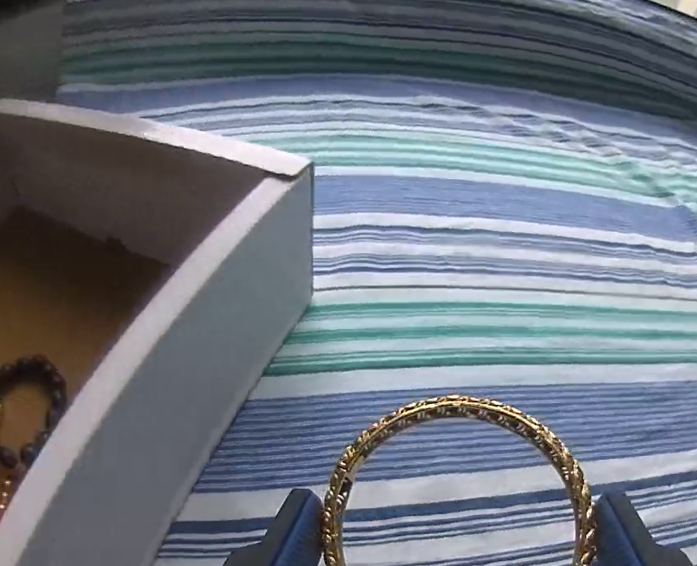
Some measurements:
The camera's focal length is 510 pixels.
- Is the spot at (67, 259) less than 0.2 metres out from the lens?
= nope
- Distance of the spot at (471, 90) from camera < 1 metre?
= yep
- Find the distance between the spot at (74, 194) and the camera. (Unit: meters) Digits only.
= 0.351
- Find the distance between the spot at (522, 472) and the camera. (Unit: meters) Digits only.
= 0.245
- I wonder if the spot at (131, 164) is further away from the camera than the spot at (428, 433).
= yep
- Based on this photo, what's the distance between the spot at (522, 472) and the spot at (428, 433) (meters)? Digits only.
= 0.056
- Give me the range from the camera to the spot at (408, 470). (Unit: meters) Digits only.
= 0.246
- In three-dimensional space, how far apart are the spot at (471, 90) and the spot at (67, 259) (meters)? Digits only.
= 0.454
